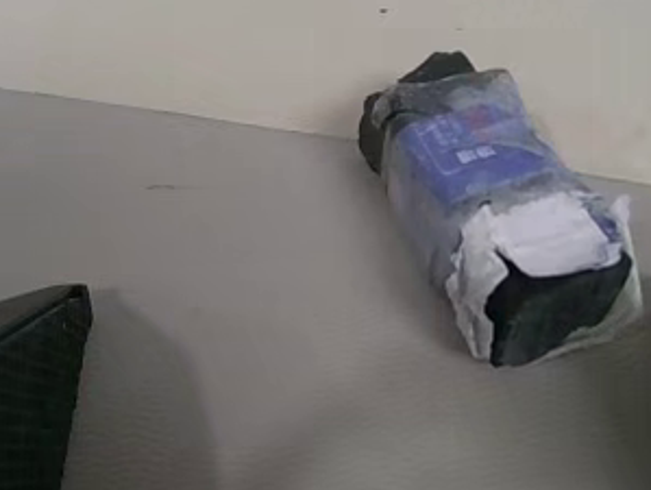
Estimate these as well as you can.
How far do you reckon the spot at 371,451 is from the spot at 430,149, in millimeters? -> 34 mm
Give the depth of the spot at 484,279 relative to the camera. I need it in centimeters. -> 9.0 cm
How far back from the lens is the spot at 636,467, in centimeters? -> 9.4 cm
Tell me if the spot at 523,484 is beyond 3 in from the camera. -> yes
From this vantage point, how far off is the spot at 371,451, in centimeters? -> 9.4 cm
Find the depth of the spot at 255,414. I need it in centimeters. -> 9.6 cm
